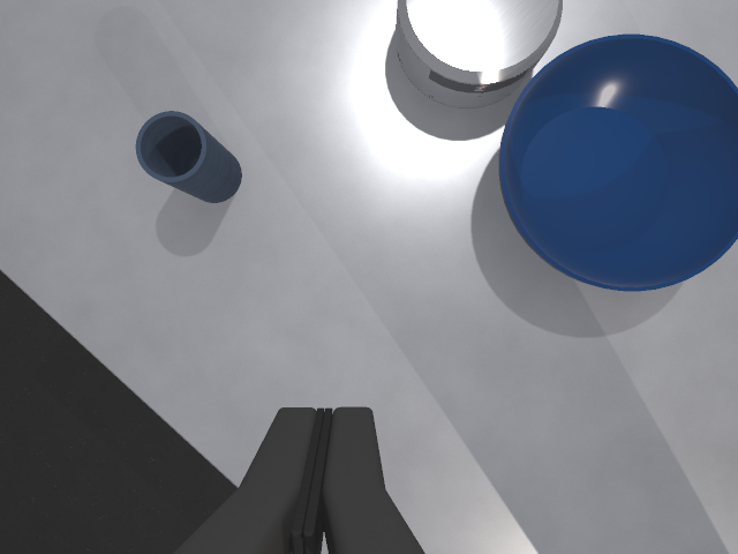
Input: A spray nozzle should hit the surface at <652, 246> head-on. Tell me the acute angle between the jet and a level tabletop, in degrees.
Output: 45 deg
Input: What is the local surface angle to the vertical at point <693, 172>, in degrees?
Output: 44 deg
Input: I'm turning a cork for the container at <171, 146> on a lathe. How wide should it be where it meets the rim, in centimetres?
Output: 2.9 centimeters
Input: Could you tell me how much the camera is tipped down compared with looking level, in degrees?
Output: 88 deg
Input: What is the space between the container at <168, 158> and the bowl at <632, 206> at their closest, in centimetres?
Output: 14.2 centimeters
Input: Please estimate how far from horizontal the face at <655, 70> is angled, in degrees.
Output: 60 deg
